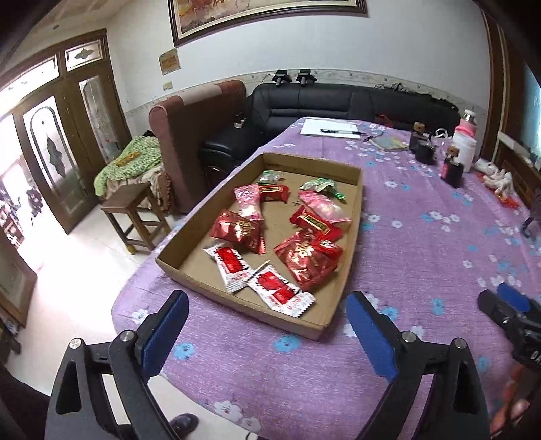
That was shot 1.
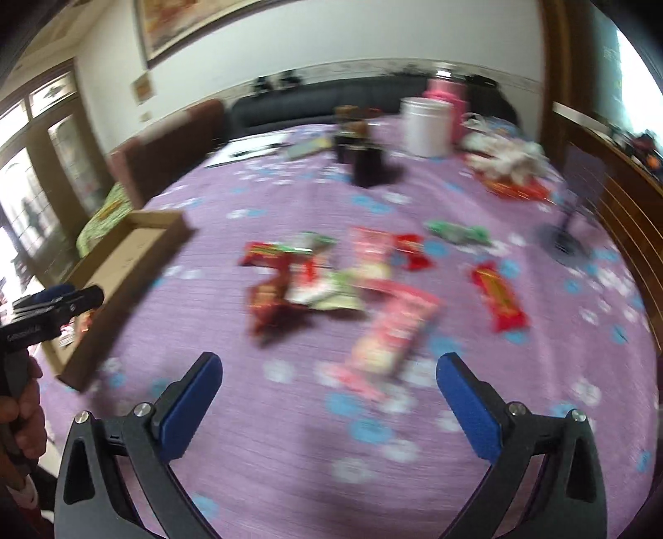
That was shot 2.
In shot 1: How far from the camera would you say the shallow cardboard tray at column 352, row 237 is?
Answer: 0.231 metres
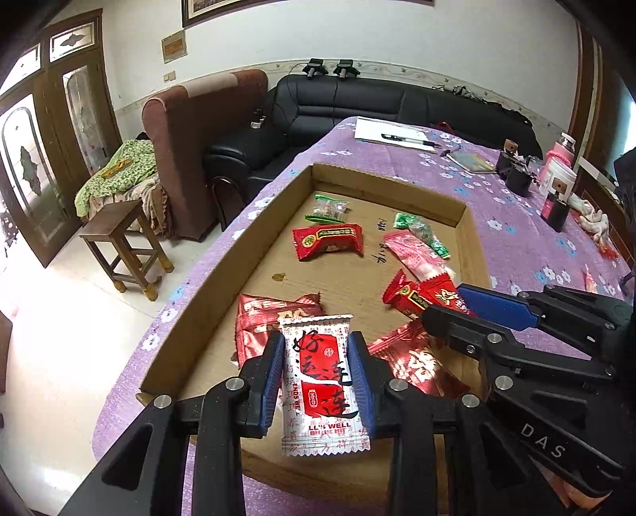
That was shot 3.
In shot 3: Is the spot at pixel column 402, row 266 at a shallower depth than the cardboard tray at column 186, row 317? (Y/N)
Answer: N
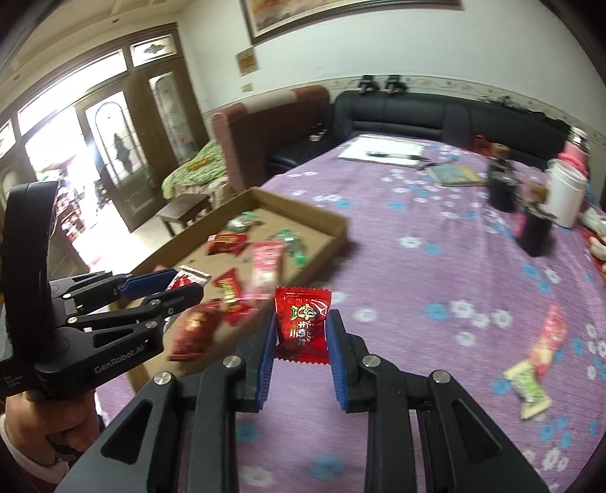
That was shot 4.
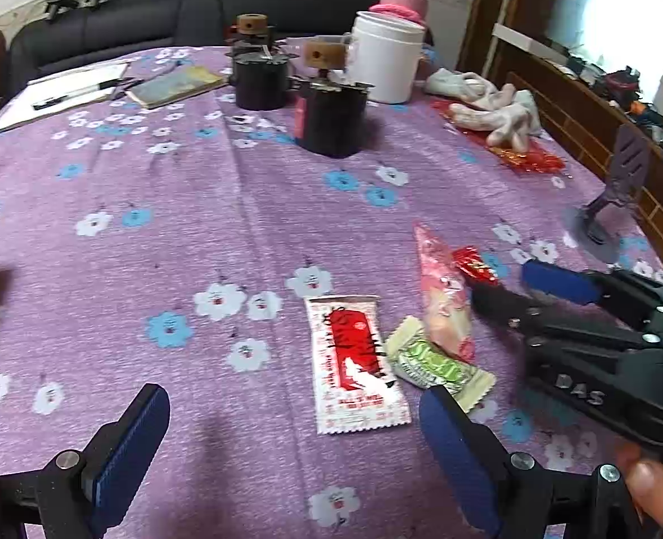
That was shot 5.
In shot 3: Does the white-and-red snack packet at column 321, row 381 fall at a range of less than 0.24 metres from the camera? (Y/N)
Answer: Y
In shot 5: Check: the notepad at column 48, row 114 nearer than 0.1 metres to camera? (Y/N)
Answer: N
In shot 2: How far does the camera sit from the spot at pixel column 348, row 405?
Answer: 0.155 metres
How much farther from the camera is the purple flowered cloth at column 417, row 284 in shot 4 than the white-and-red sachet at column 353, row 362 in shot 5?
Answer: 0.079 metres
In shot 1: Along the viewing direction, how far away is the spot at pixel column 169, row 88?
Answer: 1.818 metres
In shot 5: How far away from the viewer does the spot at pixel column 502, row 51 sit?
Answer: 1.059 metres
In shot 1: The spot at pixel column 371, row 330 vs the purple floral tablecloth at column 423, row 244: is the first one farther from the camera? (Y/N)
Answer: N
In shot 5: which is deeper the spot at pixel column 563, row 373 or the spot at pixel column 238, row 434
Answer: The spot at pixel column 238, row 434
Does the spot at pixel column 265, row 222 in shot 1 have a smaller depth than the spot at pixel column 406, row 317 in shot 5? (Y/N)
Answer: N
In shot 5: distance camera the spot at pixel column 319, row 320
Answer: 0.163 metres
